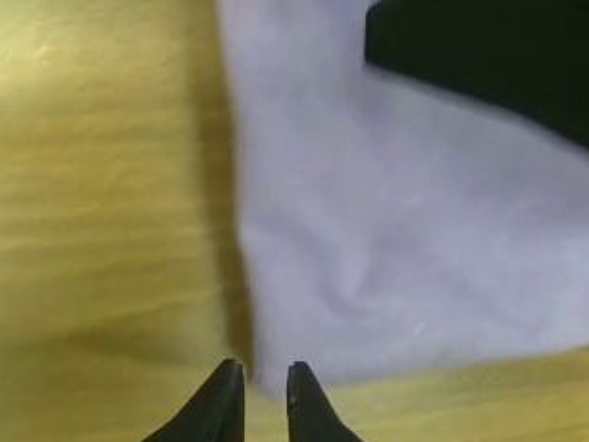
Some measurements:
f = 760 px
Operator: Estimate how far pixel column 312, row 58 lies from pixel column 43, row 343 in the physical scene. (Unit: centimeters) Leave out the unit.
Robot: 9.2
Operator: How distant is pixel column 66, row 387 from pixel column 85, row 227 (centimeters)? Leave out the unit.
Robot: 3.9
Operator: Work out how far pixel column 312, row 58 is from the camera's viewpoint. (Unit: centimeters) Leave out the unit.
Robot: 17.7
Operator: I'm wondering how far pixel column 233, row 147 is from pixel column 183, row 158. (Unit: centimeters) Leave out the unit.
Robot: 1.2
Operator: Compute the depth of pixel column 66, row 387 in camera coordinates. (Unit: centimeters) Leave out the unit.
Robot: 18.0
